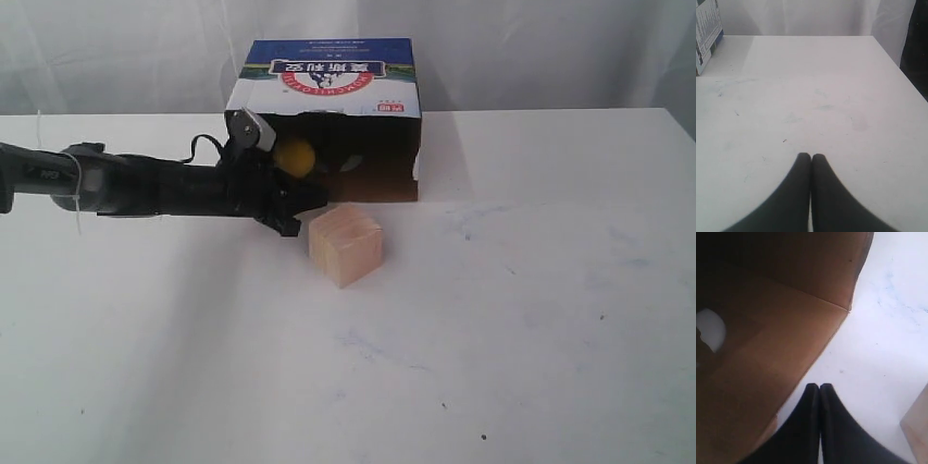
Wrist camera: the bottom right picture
Would you say the spot at pixel column 872, row 376 lies more than 8.5 centimeters from where the camera is? Yes
Distance from camera to the spot at pixel column 907, row 290 minus distance to the spot at pixel column 783, row 339: what is it (cm)? The gap is 9.7 centimeters.
Which is the closer of the two, the spot at pixel column 841, row 411 or the spot at pixel column 767, row 407? The closer one is the spot at pixel column 841, row 411.
Which has the larger distance to the camera, the box floor at column 759, row 372 or the spot at pixel column 881, row 327? That's the spot at pixel column 881, row 327.
What's the camera's distance to the spot at pixel column 747, row 363 (cm)? Roughly 17.5 centimeters.
If I drew a straight line from the box floor at column 759, row 372 to the spot at pixel column 841, row 411, how long would it be (cm)? Close to 9.4 centimeters.
